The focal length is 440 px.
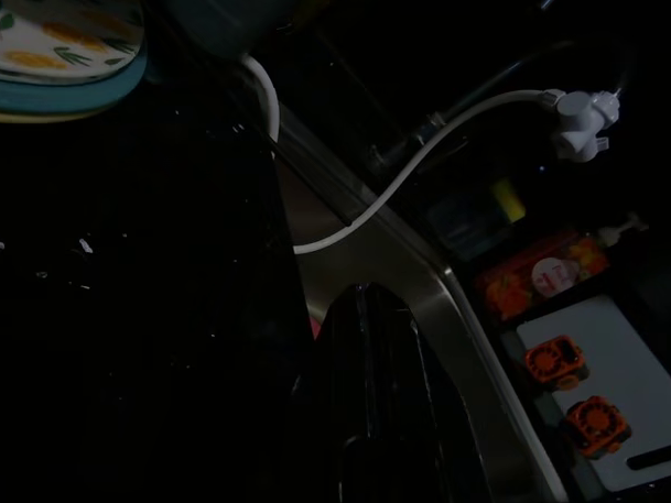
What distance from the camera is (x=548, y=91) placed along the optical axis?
428 mm

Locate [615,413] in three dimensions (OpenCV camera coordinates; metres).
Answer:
(0.414, 0.240, 0.648)

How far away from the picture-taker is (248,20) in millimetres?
293

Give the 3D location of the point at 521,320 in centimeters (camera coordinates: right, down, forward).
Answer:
(38.2, 14.2, 90.1)

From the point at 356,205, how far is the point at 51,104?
45.4 centimetres

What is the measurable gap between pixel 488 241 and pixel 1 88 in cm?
75.7

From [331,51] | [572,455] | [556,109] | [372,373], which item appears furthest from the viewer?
[572,455]

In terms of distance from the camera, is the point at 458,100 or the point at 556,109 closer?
the point at 556,109

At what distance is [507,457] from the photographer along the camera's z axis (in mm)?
595

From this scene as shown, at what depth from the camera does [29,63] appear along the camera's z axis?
136 millimetres

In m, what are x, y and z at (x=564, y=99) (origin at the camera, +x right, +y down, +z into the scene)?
(0.219, -0.146, 0.417)

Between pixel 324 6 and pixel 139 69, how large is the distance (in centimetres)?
30.0

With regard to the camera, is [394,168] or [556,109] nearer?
[556,109]

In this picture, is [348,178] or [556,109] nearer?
[556,109]

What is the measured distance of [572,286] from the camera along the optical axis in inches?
29.63

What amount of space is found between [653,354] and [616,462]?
0.20 meters

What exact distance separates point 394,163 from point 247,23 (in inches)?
13.42

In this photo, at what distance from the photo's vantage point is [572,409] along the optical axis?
2.242 feet

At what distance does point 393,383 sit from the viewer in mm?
70

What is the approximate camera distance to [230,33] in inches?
11.68

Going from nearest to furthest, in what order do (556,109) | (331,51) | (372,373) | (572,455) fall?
1. (372,373)
2. (556,109)
3. (331,51)
4. (572,455)

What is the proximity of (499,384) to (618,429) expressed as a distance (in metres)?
0.18

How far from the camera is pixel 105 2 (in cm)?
18.5
